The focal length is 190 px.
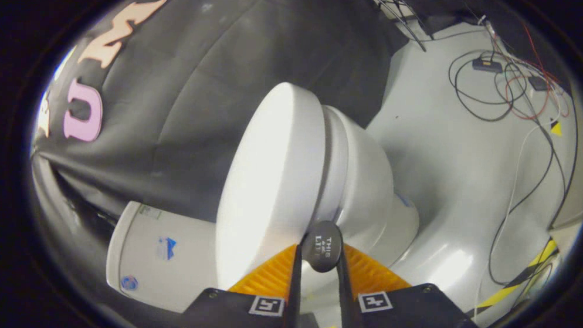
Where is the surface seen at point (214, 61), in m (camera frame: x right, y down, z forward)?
(-0.263, -0.382, 0.506)

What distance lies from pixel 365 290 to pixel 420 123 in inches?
24.96

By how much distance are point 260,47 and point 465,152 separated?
70.0 cm

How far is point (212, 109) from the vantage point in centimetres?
59.6

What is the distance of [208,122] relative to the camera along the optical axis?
2.027 feet

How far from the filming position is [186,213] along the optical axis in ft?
2.622

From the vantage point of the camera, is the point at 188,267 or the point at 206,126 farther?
the point at 206,126

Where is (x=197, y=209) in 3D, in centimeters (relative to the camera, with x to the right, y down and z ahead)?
(-44.8, 23.5, 80.4)

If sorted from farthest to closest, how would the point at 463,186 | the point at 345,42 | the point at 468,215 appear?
1. the point at 345,42
2. the point at 463,186
3. the point at 468,215

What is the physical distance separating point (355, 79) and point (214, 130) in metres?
0.562

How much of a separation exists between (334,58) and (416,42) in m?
0.592

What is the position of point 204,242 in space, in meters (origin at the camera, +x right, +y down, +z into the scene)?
(-0.246, 0.238, 0.451)

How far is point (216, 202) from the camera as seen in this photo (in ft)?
2.661

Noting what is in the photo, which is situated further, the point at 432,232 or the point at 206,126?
the point at 206,126

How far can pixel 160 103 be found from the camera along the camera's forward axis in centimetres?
52.8

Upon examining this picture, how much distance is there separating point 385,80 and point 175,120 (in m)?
0.862

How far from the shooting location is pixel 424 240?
13.44 inches

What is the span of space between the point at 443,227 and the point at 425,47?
0.912 metres

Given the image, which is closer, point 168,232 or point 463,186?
point 463,186

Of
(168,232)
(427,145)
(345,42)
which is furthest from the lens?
(345,42)

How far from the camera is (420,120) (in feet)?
1.703

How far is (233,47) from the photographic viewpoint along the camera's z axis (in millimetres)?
492

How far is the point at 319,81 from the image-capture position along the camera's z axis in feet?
2.041
